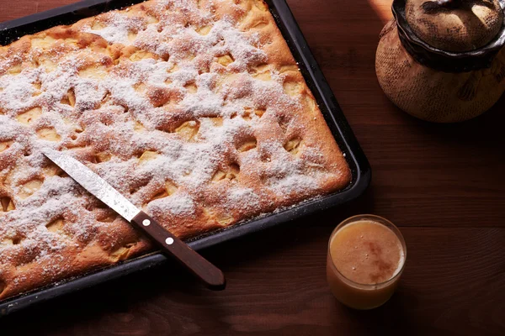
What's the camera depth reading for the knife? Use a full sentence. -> The range from the camera to the knife is 82.8 cm.
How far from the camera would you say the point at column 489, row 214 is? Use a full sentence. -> From the lens, the point at column 489, row 214 is about 89.7 cm away.
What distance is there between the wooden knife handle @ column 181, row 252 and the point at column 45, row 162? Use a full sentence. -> The wooden knife handle @ column 181, row 252 and the point at column 45, row 162 sit about 17.2 cm from each other.
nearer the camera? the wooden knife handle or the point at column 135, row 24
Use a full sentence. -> For the wooden knife handle versus the point at column 135, row 24, closer to the camera is the wooden knife handle.
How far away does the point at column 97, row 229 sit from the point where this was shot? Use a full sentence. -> Along the camera's viewing axis, the point at column 97, row 229 is 83.6 cm out.
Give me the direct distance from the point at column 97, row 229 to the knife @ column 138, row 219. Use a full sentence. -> The knife @ column 138, row 219 lies at a distance from the point at column 97, row 229 of about 4.2 cm.
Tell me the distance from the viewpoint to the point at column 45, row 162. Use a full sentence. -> From where the picture was taken, the point at column 45, row 162 is about 87.3 cm away.
